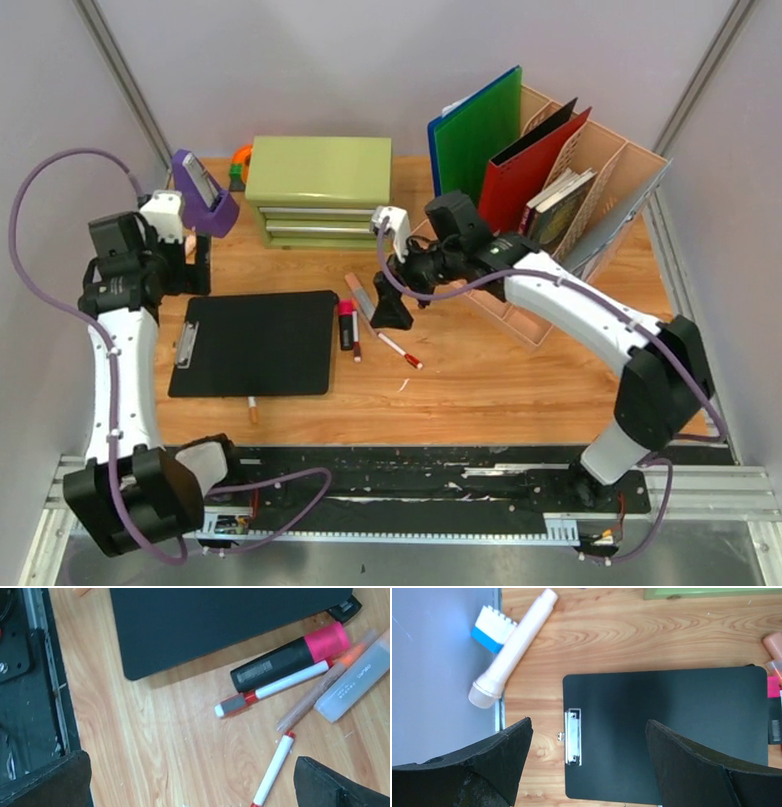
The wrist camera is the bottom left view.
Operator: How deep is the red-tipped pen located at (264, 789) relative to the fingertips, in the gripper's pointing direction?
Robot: 0.067 meters.
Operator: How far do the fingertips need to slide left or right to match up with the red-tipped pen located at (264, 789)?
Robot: Right: 0.059 meters.
